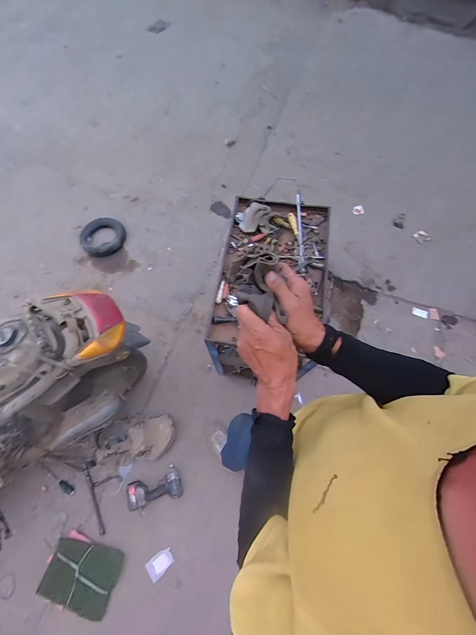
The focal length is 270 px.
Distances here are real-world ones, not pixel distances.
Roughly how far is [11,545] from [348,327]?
198.7cm

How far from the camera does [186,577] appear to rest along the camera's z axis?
3.732 ft

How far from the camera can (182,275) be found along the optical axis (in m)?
1.763

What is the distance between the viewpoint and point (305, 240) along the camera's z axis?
1.078 metres

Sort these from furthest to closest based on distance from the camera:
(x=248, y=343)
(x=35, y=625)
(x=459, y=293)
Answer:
1. (x=459, y=293)
2. (x=35, y=625)
3. (x=248, y=343)

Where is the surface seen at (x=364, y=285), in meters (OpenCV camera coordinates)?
(0.833, -0.211, 1.766)

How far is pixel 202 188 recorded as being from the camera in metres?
1.987

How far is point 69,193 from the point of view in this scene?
191.2 cm

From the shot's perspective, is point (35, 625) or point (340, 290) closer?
point (35, 625)

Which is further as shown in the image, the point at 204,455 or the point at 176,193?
the point at 176,193

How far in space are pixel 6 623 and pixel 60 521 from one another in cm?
35.7

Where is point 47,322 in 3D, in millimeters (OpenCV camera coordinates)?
(-661, 18, 928)

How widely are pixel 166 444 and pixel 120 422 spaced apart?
0.916 feet

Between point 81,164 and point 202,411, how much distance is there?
1916 mm

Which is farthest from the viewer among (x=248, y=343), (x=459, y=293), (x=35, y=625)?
(x=459, y=293)

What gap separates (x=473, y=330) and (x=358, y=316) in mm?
661

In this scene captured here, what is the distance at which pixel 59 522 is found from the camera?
47.48 inches

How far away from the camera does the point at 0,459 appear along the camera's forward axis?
42.75 inches

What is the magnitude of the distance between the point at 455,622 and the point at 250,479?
0.894 feet

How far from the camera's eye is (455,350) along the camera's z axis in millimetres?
1559

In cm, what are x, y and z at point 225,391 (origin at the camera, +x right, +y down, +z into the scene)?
(-6.8, 41.2, 148.8)

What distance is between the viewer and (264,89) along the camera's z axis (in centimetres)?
212.8

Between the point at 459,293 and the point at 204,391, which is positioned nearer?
the point at 204,391
